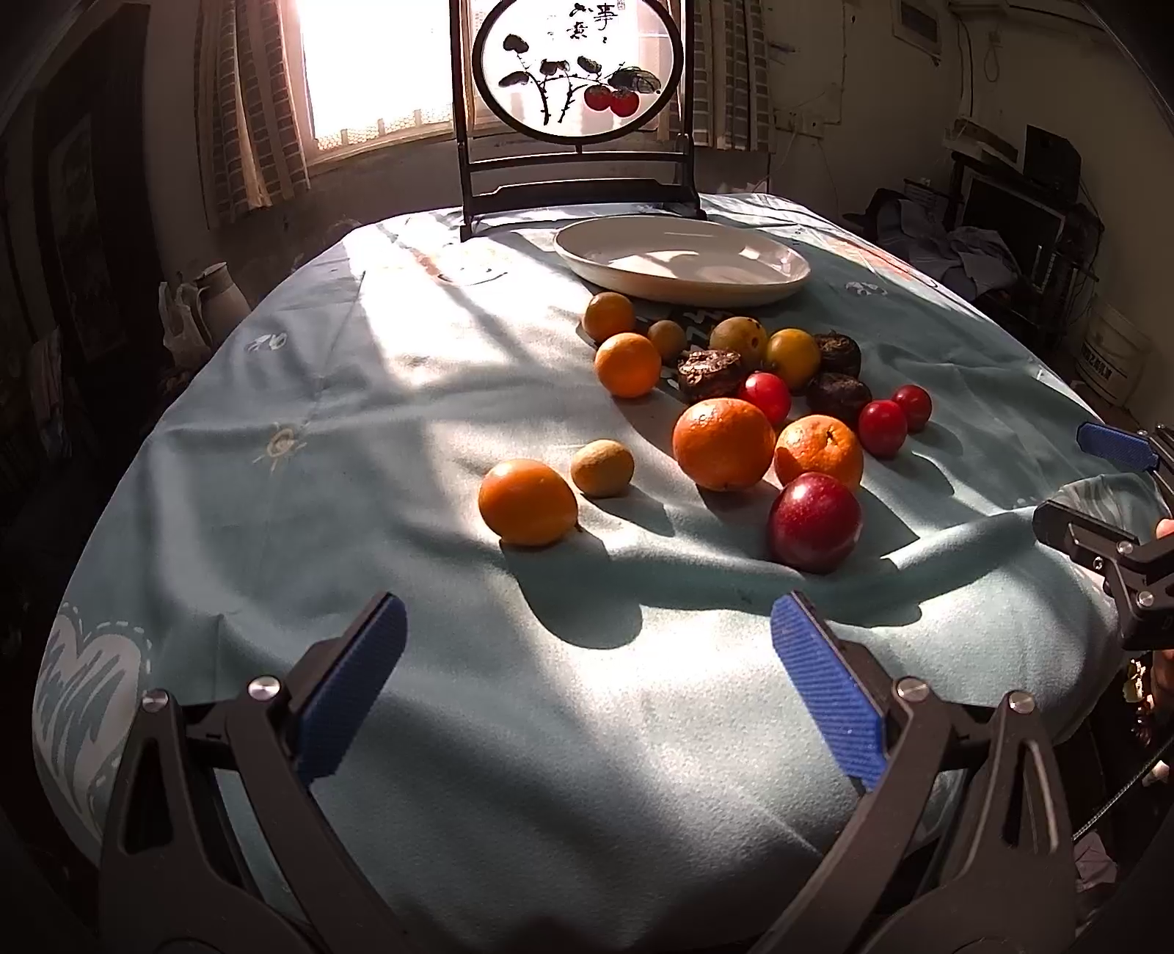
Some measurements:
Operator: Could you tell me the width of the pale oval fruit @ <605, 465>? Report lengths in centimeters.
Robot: Around 2.8 cm, I'd say.
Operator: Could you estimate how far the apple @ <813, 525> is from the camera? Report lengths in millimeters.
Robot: Depth: 154 mm.
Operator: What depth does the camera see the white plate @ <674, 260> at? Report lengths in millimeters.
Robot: It's roughly 444 mm from the lens.
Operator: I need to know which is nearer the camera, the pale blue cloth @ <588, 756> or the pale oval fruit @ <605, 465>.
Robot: I'd say the pale blue cloth.
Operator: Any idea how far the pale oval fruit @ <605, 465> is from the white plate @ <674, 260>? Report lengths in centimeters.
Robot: Approximately 34.4 cm.
